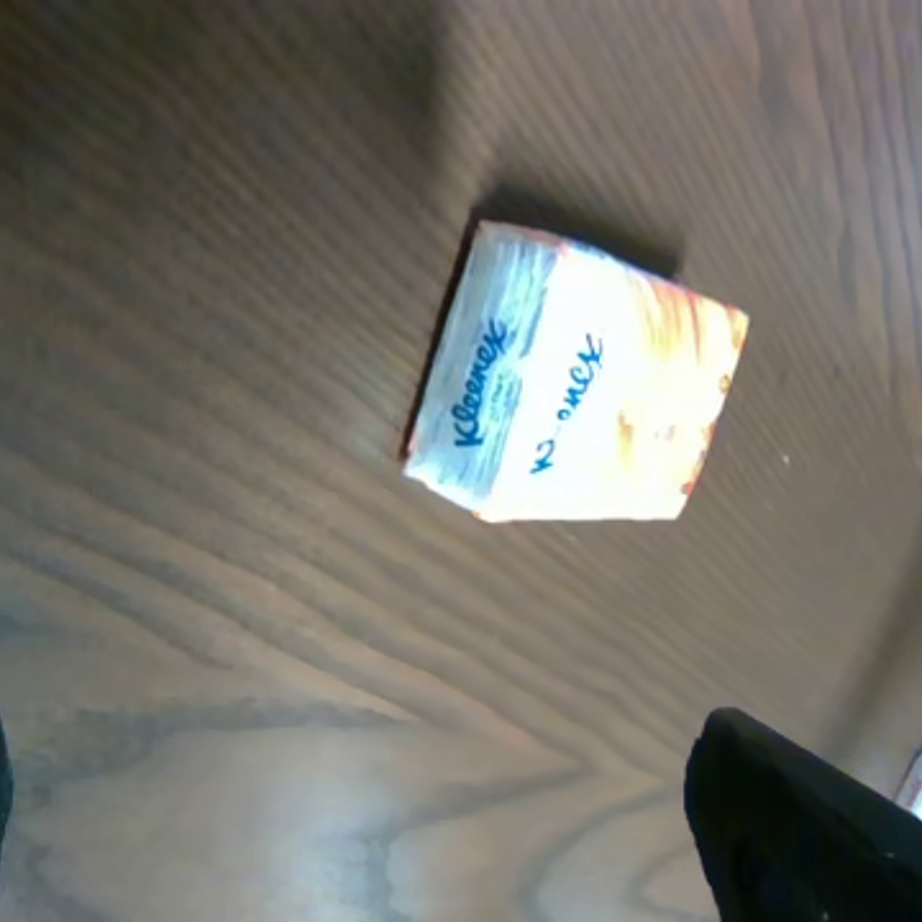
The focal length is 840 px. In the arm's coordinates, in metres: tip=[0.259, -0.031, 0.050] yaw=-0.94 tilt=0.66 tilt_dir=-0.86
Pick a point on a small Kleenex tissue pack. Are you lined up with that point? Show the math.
Small Kleenex tissue pack: at (585, 357)
Spot straight below the gripper: (110, 539)
Error right in the image ~ 0.082 m
Error up in the image ~ 0.026 m
Image right, in the arm's axes = (cos(yaw), sin(yaw)) = (cos(-0.94), sin(-0.94)) = (0.590, -0.808)
Image up, in the arm's axes = (-sin(yaw), cos(yaw)) = (0.808, 0.590)
Move = error right * image right + error up * image up = 0.082 * (0.590, -0.808) + 0.026 * (0.808, 0.590) = (0.069, -0.051) m
New position = tip + move = (0.259, -0.031) + (0.069, -0.051) = (0.328, -0.082) m
Length of the move = sqrt(0.069**2 + (-0.051)**2) = 0.086 m
Lined up (within 0.02 m)? 0.086 >= 0.02, so no
